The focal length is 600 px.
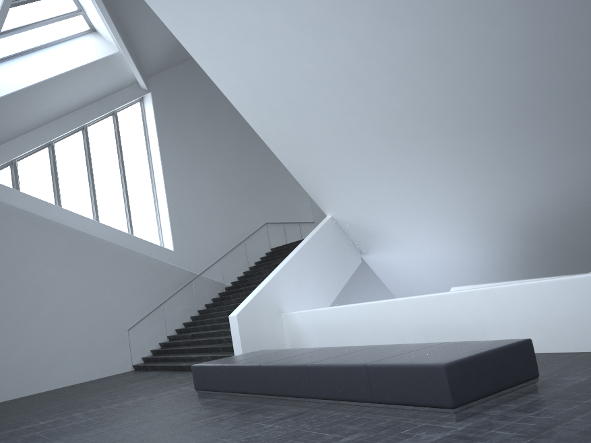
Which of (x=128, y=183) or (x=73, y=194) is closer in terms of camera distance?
(x=73, y=194)

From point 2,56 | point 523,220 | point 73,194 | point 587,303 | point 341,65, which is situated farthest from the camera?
point 73,194

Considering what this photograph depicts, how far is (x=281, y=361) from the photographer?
855 cm

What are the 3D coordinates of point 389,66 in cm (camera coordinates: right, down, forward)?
(168, -279, 1079)

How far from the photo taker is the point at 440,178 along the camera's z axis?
13.2 m

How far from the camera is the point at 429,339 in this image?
36.1 ft

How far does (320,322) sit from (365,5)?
275 inches

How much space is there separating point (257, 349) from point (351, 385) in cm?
694

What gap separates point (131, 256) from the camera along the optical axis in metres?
19.4

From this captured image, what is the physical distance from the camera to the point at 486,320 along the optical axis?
997 cm

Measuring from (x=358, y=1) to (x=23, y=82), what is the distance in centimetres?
1027

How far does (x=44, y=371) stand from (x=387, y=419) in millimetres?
12912

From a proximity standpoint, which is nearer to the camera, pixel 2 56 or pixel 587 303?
pixel 587 303

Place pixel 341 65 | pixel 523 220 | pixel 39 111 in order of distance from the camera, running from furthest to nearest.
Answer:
1. pixel 39 111
2. pixel 523 220
3. pixel 341 65

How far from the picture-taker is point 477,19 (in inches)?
347

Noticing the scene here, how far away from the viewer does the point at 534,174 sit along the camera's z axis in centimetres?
1137

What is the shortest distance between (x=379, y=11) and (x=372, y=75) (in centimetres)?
169

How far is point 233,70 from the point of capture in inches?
543

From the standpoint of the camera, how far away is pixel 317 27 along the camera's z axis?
10.9 m

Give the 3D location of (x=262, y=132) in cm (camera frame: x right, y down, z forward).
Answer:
(-88, -236, 1590)

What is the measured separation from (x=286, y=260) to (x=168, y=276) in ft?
20.6

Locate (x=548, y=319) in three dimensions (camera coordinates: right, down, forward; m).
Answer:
(3.81, 1.47, 9.07)

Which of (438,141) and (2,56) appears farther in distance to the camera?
(2,56)
